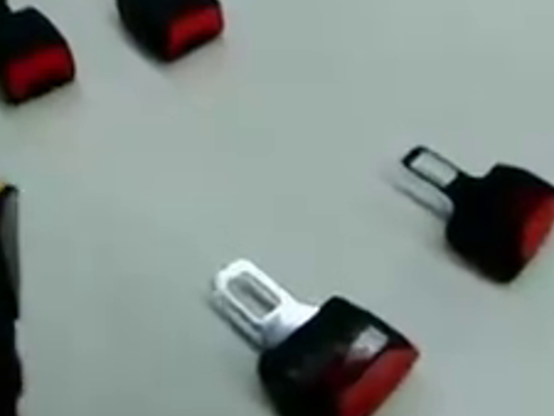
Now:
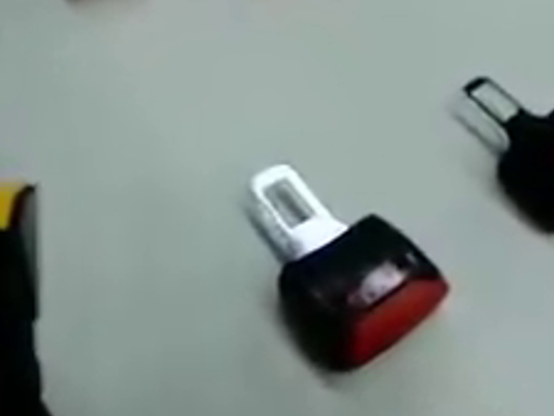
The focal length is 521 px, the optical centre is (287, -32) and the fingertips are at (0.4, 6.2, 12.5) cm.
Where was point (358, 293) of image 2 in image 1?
[337, 368]
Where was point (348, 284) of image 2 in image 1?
[325, 362]
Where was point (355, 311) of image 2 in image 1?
[337, 385]
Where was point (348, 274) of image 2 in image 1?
[323, 353]
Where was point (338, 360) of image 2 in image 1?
out of view
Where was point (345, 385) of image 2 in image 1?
out of view
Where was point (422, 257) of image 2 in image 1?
[388, 328]
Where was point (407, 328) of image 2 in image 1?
[386, 395]
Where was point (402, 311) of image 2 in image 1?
[380, 380]
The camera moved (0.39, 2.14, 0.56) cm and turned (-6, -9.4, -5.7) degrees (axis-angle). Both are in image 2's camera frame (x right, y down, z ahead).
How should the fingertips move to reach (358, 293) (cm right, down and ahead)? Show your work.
Match in image 1: (337, 368)
Lens distortion: too large to triangulate
Depth by eye ≈ 14.7 cm
Right of the camera ≈ 2.3 cm
Down from the camera ≈ 10.8 cm
From the fingertips = (right, down, depth) − fingertips = (2.3, 10.8, 14.7) − (0.4, 6.2, 12.5) = (1.9, 4.6, 2.2) cm
Would the fingertips close on that exact spot? no
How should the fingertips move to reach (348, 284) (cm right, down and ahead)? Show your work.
Match in image 1: (325, 362)
Lens distortion: too large to triangulate
Depth by eye ≈ 15.0 cm
Right of the camera ≈ 2.0 cm
Down from the camera ≈ 10.6 cm
From the fingertips = (right, down, depth) − fingertips = (2.0, 10.6, 15.0) − (0.4, 6.2, 12.5) = (1.6, 4.4, 2.5) cm
Would the fingertips close on that exact spot? no
